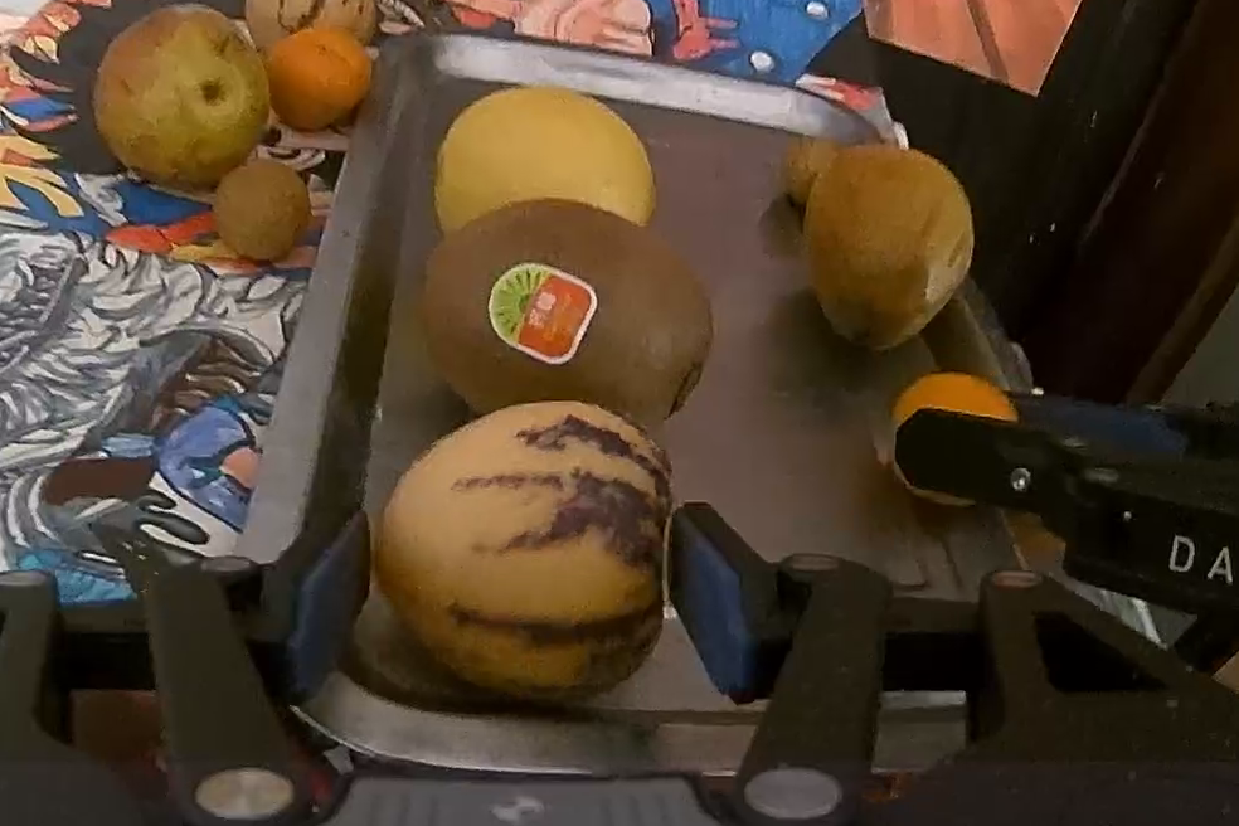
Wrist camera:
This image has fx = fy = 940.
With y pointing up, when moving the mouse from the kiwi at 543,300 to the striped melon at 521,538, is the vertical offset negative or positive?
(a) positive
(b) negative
b
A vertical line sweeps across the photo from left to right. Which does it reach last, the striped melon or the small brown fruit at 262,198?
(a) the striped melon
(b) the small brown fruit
a
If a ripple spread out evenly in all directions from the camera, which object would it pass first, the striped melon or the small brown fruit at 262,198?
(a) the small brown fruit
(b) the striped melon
b
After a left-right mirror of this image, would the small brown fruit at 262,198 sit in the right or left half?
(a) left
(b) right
b
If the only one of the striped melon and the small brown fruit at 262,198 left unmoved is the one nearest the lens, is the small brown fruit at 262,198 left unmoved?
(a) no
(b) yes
a
